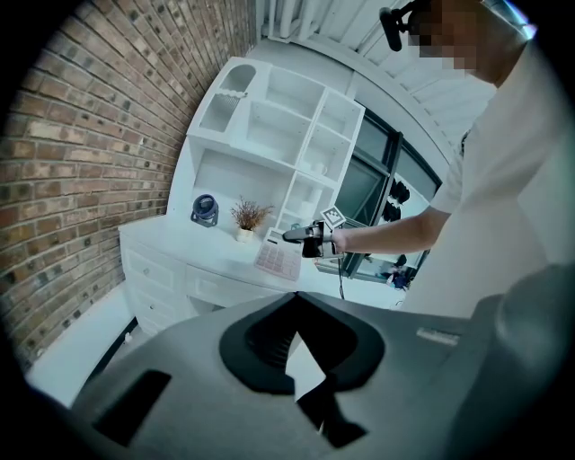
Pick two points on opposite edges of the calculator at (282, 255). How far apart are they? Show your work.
True span ≈ 11.6 cm
Edges: (261, 246), (300, 263)
Apparent span = √((300 - 261)² + (263 - 246)²) = 43 px
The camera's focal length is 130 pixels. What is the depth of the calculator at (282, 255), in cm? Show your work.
Depth = focal length × true span / apparent span = 130 × 11.6 / 43 = 35.1 cm
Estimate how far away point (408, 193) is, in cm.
157.7
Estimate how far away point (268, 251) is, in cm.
36.3
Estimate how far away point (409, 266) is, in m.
2.029
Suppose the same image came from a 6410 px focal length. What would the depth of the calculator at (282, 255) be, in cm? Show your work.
Depth = focal length × true span / apparent span = 6410 × 11.6 / 43 = 1729.2 cm
